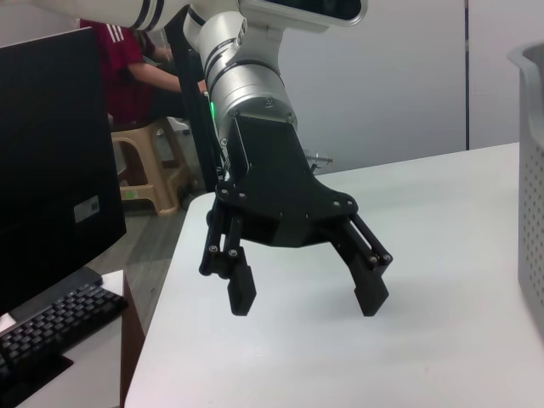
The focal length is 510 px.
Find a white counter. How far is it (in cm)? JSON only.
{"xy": [442, 281], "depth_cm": 45.6}
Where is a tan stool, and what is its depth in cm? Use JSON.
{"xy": [149, 174], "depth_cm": 235.2}
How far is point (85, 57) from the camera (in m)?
0.74
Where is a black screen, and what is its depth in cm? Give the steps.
Location: (51, 162)
Endpoints: (63, 34), (63, 278)
Apparent size = 278 − 34 = 244 px
Actual size ≈ 36.0 cm
Depth = focal length × actual size / apparent size = 510 × 36.0 / 244 = 75.2 cm
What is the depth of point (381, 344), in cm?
40.1
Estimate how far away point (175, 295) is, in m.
0.51
